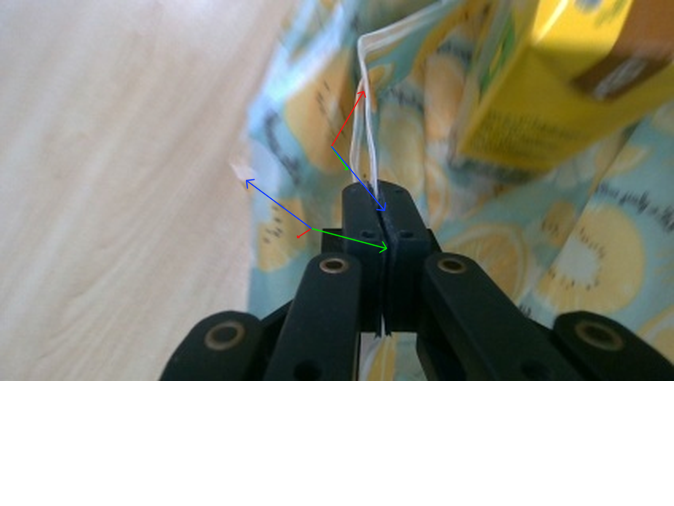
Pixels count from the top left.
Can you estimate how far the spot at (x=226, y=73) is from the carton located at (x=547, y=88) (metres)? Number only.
0.172
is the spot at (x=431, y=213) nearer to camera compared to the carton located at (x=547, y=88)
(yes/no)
no
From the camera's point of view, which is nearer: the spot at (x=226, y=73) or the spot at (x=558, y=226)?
spot at (x=558, y=226)
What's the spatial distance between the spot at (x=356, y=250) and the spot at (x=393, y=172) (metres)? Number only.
0.103
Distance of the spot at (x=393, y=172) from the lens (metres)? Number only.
0.177
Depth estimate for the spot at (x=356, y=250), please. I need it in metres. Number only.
0.080
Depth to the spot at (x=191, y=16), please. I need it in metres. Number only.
0.216
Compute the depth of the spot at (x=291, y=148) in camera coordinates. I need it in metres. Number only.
0.148
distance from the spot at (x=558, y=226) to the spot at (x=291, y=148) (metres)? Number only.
0.121
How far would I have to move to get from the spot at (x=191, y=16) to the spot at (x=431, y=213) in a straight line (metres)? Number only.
0.190
